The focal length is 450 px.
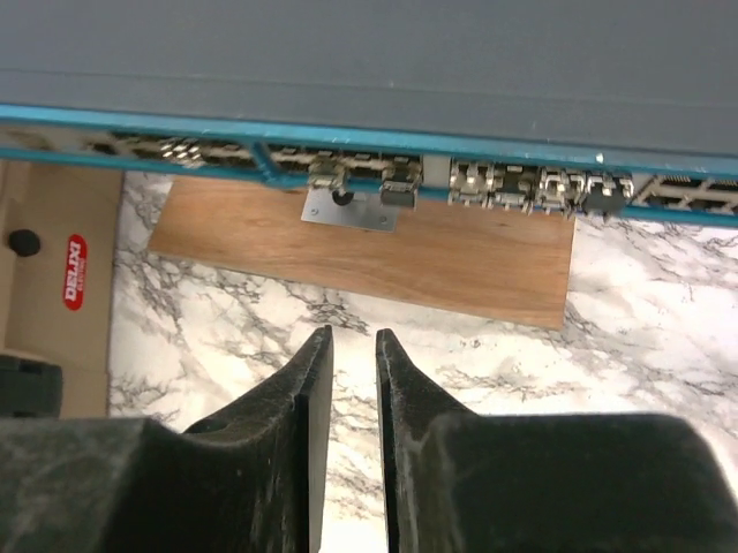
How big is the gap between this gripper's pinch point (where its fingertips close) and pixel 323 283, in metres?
0.309

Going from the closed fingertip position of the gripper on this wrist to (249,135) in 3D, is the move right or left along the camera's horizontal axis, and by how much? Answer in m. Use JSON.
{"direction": "left", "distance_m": 0.036}

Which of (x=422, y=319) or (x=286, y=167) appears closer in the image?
(x=286, y=167)

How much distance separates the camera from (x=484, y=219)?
0.444 meters

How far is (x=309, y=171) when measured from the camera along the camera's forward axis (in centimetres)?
17.4

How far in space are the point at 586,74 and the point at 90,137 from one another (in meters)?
0.188

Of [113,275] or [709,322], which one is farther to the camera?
[113,275]

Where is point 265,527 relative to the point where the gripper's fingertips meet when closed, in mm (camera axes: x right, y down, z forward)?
(-13, 23, -72)

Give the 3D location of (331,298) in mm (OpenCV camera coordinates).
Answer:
(-42, 19, 461)

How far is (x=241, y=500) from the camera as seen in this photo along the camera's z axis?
0.210 feet

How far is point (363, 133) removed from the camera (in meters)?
0.147

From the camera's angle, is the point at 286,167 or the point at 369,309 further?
the point at 369,309

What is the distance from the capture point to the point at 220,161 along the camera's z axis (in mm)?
185

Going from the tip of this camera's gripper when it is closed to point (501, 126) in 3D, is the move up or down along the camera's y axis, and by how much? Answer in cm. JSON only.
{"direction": "up", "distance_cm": 6.7}

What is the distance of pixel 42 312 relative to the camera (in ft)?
1.296

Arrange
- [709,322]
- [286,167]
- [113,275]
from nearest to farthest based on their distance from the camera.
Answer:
1. [286,167]
2. [709,322]
3. [113,275]

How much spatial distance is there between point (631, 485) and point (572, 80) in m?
0.141

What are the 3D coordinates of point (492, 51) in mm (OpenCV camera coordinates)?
(39, -75, 146)

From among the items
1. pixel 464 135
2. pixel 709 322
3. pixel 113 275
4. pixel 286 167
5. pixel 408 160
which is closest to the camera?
pixel 464 135

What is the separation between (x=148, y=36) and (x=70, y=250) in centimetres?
35.1

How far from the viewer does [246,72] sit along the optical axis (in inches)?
6.17

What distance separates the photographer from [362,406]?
0.424 meters

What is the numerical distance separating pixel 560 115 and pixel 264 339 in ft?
1.247

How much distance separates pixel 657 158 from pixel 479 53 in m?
0.064

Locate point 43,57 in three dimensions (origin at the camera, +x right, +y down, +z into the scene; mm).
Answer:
(-126, -85, 171)

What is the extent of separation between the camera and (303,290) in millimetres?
468

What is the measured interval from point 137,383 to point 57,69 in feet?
1.233
